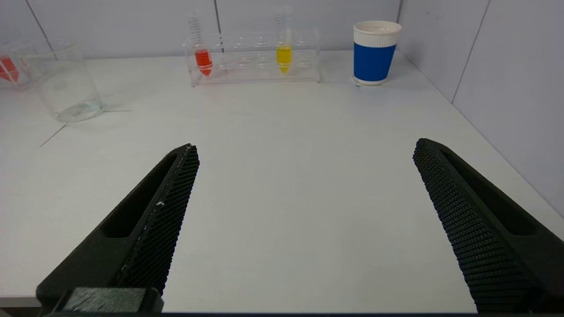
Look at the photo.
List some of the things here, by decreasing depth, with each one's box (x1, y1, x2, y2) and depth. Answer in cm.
1. tube with yellow liquid: [276, 5, 292, 74]; 64.1 cm
2. clear test tube rack: [183, 29, 320, 87]; 63.2 cm
3. tube with red liquid: [189, 12, 213, 77]; 51.2 cm
4. blue white paper cup: [353, 21, 402, 85]; 44.8 cm
5. clear glass beaker: [16, 40, 104, 123]; 39.3 cm

